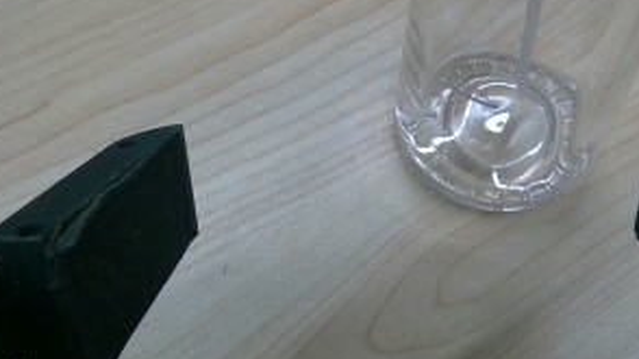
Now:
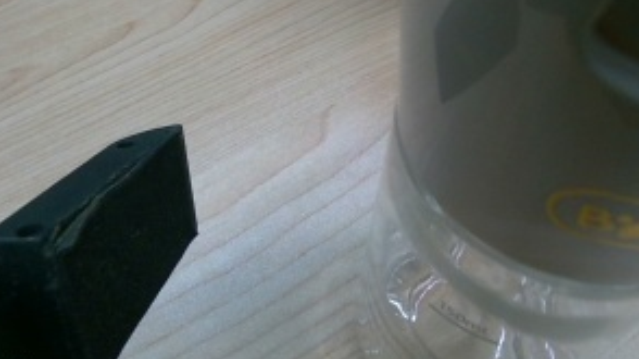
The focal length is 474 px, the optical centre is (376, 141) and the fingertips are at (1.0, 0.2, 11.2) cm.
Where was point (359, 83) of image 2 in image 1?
out of view
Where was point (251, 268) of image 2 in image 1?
[294, 84]
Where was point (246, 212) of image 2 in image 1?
[293, 39]
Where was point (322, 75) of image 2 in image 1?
out of view
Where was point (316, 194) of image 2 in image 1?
[357, 26]
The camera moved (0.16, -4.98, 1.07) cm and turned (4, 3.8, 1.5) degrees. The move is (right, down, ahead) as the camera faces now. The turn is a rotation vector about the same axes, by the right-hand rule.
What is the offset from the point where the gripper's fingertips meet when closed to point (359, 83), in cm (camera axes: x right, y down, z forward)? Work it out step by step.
In image 1: out of view, so can't triangulate
Depth by eye ≈ 19.9 cm
Right of the camera = (x − centre x) × depth ÷ focal length = (359 − 376) × 19.9 ÷ 474 = -0.7 cm
Down from the camera = (y − centre y) × depth ÷ focal length = (83 − 141) × 19.9 ÷ 474 = -2.4 cm
From the fingertips = (right, down, depth) − fingertips = (-0.7, -2.4, 19.9) − (1.0, 0.2, 11.2) = (-1.7, -2.6, 8.7) cm
Between the fingers? no
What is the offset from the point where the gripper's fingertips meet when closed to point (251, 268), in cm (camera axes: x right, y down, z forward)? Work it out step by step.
In image 1: (294, 84)
Lens distortion: small
Without the rotation = (294, 84) rotated by (-4, -3.8, -1.5) degrees = (261, 119)
Shift in y = 119 − 268 = -149 px
Pixels from centre = 119 − 141 = -22 px
Depth = (focal length × move down − pixels from centre × move ahead) ÷ shift = (474 × (-4.98) − (-22) × 1.07) ÷ (-149) = (-2360.52 − (-23.54)) ÷ (-149) = -2336.98 ÷ (-149) = 15.7 cm
Right of the camera = (x − centre x) × depth ÷ focal length = (251 − 376) × 15.7 ÷ 474 = -4.1 cm
Down from the camera = (y − centre y) × depth ÷ focal length = (268 − 141) × 15.7 ÷ 474 = 4.2 cm
From the fingertips = (right, down, depth) − fingertips = (-4.1, 4.2, 15.7) − (1.0, 0.2, 11.2) = (-5.1, 4.0, 4.5) cm
Between the fingers? no
